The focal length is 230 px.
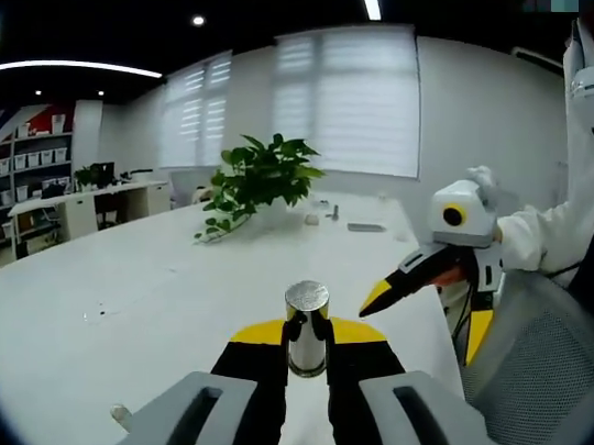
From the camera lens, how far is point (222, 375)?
0.063 metres

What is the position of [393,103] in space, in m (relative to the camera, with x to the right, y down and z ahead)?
(0.972, -1.203, 1.986)

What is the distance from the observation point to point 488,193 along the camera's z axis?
0.176m

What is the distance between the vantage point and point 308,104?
7.563 ft

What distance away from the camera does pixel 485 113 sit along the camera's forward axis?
1606 millimetres

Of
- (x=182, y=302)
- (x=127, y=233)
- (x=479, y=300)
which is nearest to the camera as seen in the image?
(x=479, y=300)

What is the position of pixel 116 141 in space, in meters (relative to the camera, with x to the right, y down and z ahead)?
(-3.974, -1.750, 3.696)

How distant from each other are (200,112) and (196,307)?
331.1cm

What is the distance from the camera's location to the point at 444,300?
1.485 meters

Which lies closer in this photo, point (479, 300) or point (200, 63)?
point (479, 300)

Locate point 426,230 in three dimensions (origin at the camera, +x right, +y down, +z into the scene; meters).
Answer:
(1.329, 0.084, 2.128)

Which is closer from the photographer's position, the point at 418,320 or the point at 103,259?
the point at 418,320

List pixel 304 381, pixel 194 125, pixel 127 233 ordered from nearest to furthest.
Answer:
1. pixel 304 381
2. pixel 127 233
3. pixel 194 125

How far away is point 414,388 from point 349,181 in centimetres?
238.0

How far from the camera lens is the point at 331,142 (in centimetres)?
230.1

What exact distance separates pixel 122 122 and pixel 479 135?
629.5 centimetres

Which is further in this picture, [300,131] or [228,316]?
[300,131]

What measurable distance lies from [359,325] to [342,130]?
240.1cm

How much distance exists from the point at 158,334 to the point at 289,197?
0.605 m

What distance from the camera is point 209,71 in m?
2.734

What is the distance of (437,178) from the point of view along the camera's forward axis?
6.504 feet

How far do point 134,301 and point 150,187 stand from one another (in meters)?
2.714

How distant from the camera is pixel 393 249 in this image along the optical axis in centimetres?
69.8
